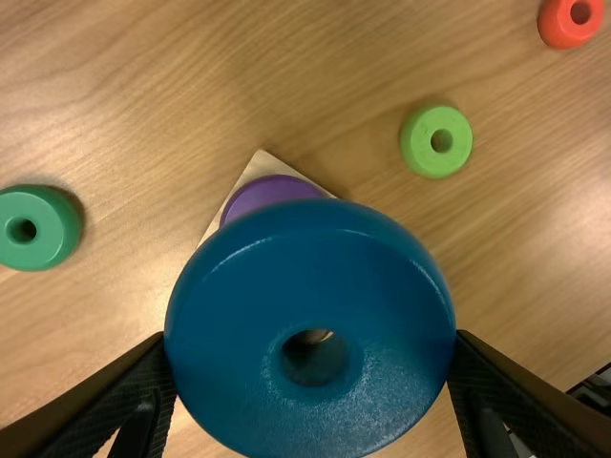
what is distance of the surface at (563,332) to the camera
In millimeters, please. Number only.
333
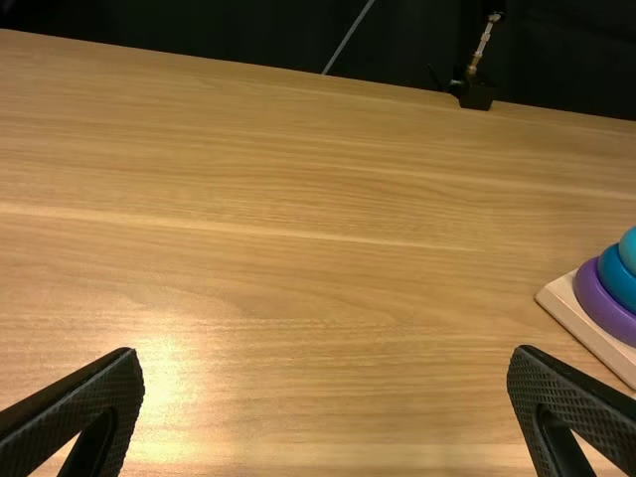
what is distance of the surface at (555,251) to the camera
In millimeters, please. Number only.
348
